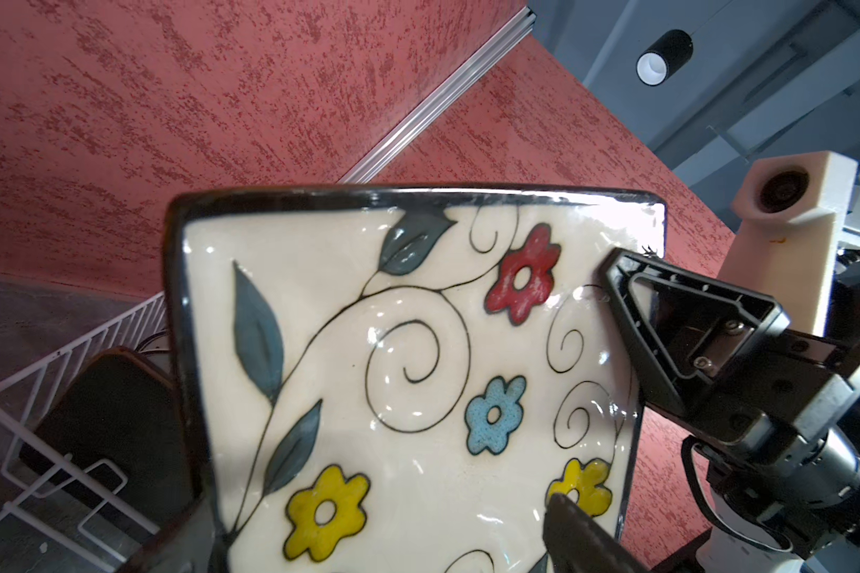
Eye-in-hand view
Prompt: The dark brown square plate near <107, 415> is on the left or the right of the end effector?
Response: left

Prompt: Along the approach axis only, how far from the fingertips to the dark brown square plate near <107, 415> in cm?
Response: 11 centimetres

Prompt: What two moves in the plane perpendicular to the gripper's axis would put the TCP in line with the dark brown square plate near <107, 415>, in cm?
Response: 16 centimetres to the left and 6 centimetres down

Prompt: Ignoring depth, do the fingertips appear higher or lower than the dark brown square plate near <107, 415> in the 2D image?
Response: lower

